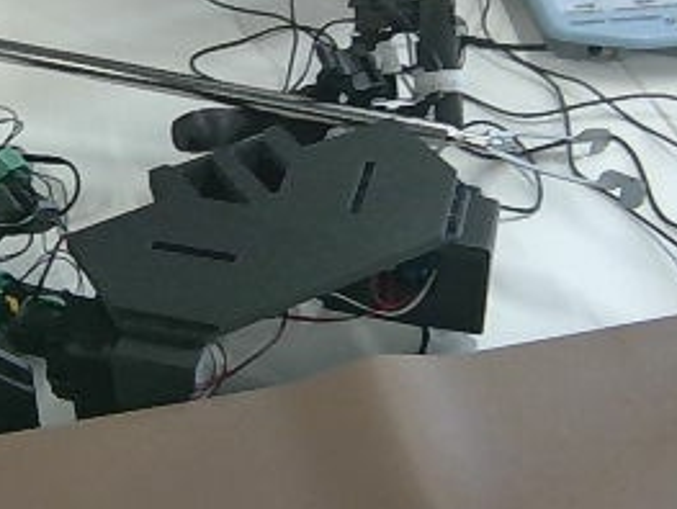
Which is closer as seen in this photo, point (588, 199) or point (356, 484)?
point (356, 484)

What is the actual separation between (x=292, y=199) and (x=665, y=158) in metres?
0.381

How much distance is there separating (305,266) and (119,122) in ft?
1.131

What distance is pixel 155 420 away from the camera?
25.76 inches

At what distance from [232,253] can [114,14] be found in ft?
1.544

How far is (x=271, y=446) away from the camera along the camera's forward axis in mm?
648

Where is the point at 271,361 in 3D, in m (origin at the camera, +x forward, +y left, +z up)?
(0.816, 0.045, -0.072)

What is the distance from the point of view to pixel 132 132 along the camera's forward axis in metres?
0.979

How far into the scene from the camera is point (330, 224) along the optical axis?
73.3 centimetres

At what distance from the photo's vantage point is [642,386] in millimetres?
696

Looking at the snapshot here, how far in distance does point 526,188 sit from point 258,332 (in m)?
0.271

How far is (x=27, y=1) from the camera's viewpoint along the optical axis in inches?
43.54

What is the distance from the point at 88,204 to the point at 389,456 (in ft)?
1.222

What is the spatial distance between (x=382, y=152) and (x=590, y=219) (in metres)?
0.225

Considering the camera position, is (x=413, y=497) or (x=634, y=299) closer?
(x=413, y=497)

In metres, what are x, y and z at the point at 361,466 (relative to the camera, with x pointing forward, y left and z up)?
(0.646, -0.011, -0.111)

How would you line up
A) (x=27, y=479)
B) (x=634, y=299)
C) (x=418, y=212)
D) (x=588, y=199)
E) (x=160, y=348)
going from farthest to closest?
(x=588, y=199) > (x=634, y=299) > (x=418, y=212) > (x=160, y=348) > (x=27, y=479)

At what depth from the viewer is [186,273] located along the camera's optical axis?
699 mm

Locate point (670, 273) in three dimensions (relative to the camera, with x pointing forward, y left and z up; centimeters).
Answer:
(90.8, -23.9, -1.2)

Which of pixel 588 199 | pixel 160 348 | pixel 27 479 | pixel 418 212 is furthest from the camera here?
pixel 588 199

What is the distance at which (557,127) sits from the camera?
101.7 centimetres

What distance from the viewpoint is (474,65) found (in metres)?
1.070
